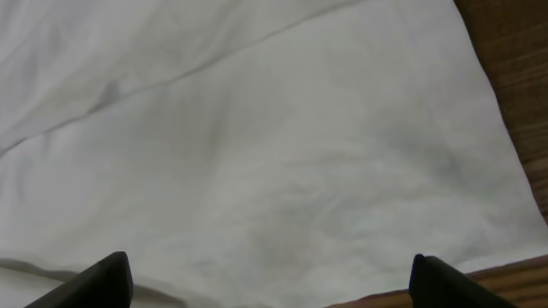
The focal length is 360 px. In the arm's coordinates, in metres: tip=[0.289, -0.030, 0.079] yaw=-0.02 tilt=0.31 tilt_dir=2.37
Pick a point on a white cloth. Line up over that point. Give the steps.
White cloth: at (233, 82)
Going straight down, the gripper lands at: (321, 170)
Gap right in the image ≈ -0.046 m
Gap up in the image ≈ 0.043 m
Image right, in the arm's axes = (cos(yaw), sin(yaw)) = (cos(-0.02), sin(-0.02)) = (1.000, -0.020)
Image up, in the arm's axes = (-sin(yaw), cos(yaw)) = (0.020, 1.000)
Move = gap right · image right + gap up · image up = -0.046 · (1.000, -0.020) + 0.043 · (0.020, 1.000) = (-0.045, 0.044) m
Goal = tip + move = (0.289, -0.030) + (-0.045, 0.044) = (0.244, 0.014) m
Distance to move = √((-0.045)² + 0.044²) = 0.063 m
Lined up already (within 0.02 m)? 0.063 ≥ 0.02, so no
